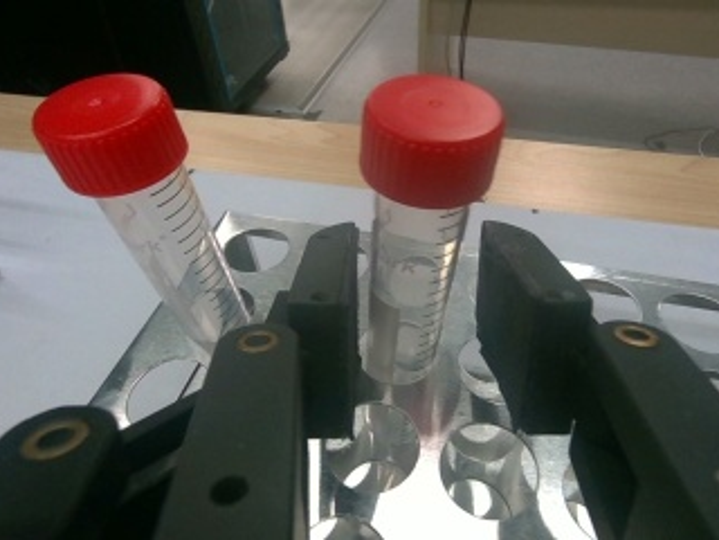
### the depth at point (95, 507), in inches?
About 2.1in.

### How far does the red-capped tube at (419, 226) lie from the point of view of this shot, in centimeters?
Its depth is about 7.5cm.

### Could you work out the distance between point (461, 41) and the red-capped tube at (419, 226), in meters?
roughly 1.337m

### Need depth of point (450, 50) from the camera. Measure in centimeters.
134.3cm from the camera.

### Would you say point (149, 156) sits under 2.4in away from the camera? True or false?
false

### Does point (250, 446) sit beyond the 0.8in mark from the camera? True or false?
true

